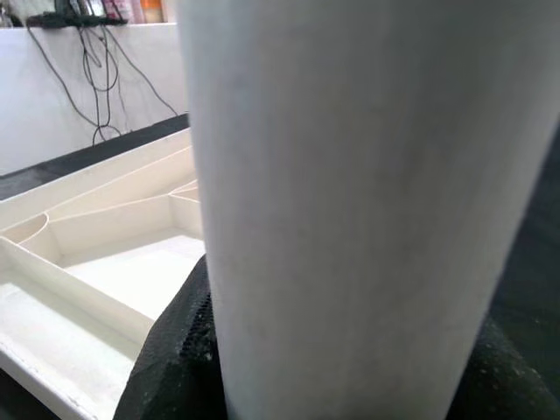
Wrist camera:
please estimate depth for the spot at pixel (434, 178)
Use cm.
4.3
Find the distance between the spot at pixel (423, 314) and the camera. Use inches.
2.1
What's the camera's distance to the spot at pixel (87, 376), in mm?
169
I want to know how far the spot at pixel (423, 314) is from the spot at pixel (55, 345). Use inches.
8.0
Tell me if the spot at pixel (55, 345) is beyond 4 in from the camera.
yep
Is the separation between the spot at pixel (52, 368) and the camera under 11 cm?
nope
